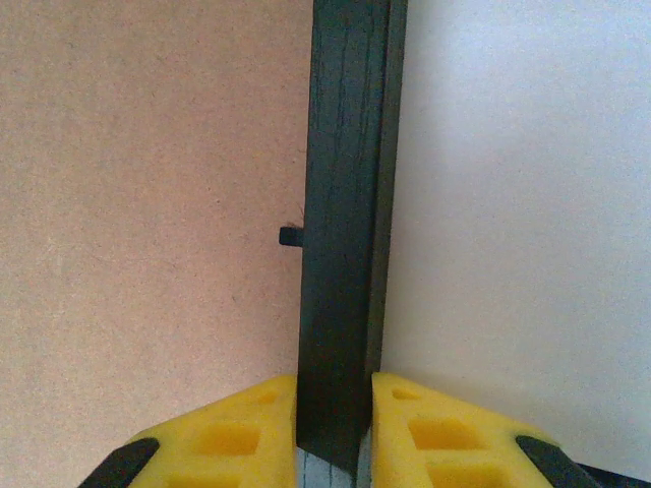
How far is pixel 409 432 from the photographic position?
6.5 cm

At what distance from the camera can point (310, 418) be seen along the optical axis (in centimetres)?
8.6

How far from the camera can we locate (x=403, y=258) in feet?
0.296

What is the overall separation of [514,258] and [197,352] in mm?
88

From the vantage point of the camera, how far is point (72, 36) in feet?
0.393

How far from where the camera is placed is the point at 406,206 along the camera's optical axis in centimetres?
8.8

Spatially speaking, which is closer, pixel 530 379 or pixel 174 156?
pixel 530 379

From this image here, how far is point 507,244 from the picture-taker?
0.267 ft

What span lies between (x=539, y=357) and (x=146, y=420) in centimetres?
11.6

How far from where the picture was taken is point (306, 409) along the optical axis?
87 millimetres

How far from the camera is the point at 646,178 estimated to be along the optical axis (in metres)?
0.071

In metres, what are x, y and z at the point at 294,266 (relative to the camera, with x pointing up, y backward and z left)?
(-0.005, -0.100, 0.008)

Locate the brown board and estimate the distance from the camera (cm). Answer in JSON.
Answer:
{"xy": [143, 203], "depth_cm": 11.8}

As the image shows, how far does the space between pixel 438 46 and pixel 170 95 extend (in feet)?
0.233

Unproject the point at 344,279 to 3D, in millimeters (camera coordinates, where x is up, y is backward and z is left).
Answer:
(-6, -79, -4)

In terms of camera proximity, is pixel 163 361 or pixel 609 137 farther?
pixel 163 361

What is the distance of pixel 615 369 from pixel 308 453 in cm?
6.4

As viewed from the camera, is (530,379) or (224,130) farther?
(224,130)
